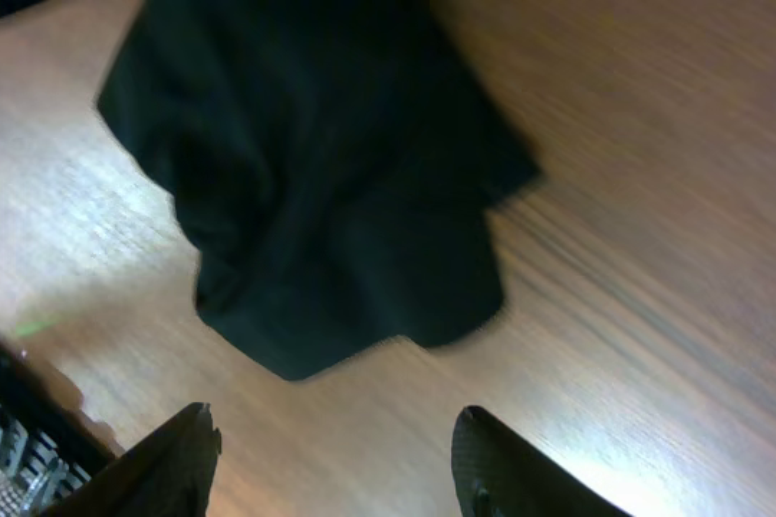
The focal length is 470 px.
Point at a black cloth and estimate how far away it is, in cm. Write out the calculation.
Pixel: (301, 112)
Endpoints: (182, 227), (477, 84)
Apparent size = √((477 - 182)² + (227 - 84)²) = 328 px
Real size ≈ 18.4 cm
Depth = focal length · real size / apparent size = 470 · 18.4 / 328 = 26.4 cm
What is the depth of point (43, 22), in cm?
31.1
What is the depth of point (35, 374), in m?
0.40
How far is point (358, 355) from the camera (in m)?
0.27
